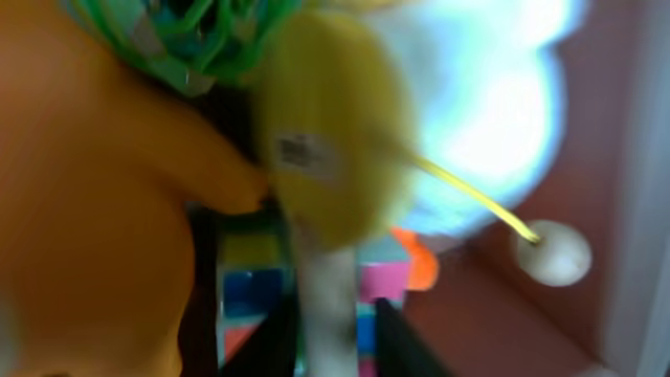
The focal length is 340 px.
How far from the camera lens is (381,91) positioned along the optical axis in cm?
7.0

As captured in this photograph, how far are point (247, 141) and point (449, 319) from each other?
0.116 m

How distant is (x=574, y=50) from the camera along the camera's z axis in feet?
0.289

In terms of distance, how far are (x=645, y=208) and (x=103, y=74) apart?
13.2cm

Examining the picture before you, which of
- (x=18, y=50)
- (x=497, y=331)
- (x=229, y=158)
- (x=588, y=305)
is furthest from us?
(x=497, y=331)

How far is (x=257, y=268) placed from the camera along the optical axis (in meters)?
0.094

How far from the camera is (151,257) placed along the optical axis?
8.4 centimetres

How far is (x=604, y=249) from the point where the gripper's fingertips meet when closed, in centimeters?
8.0

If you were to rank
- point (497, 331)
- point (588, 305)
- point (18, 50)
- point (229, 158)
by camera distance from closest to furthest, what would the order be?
1. point (18, 50)
2. point (229, 158)
3. point (588, 305)
4. point (497, 331)

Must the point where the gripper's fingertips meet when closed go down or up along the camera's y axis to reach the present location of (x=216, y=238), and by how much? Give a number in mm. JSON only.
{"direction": "up", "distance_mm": 19}

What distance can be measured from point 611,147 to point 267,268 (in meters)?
0.096

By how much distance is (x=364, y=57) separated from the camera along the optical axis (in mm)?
69

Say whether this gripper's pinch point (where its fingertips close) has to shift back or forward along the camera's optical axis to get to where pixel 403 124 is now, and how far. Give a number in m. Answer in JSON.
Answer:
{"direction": "back", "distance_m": 0.023}

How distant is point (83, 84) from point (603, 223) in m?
0.135

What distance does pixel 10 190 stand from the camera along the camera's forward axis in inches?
2.77

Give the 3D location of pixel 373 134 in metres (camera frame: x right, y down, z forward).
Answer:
(0.008, -0.012, 0.072)

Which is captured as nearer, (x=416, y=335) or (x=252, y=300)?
(x=416, y=335)

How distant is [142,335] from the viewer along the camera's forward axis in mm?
86

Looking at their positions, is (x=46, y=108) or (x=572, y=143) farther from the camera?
(x=572, y=143)

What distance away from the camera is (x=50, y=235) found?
0.074m

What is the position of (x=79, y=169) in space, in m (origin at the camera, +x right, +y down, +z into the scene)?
(-0.058, -0.005, 0.076)

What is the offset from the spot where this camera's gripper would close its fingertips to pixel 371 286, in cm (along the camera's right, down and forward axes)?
(1.1, -0.4, 0.9)

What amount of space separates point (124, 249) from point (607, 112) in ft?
0.406

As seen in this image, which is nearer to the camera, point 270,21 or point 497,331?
point 270,21

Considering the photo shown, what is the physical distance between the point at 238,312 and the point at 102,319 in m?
0.032

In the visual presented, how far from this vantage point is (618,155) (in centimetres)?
8.5

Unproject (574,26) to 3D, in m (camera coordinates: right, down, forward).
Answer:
(0.061, -0.042, 0.086)
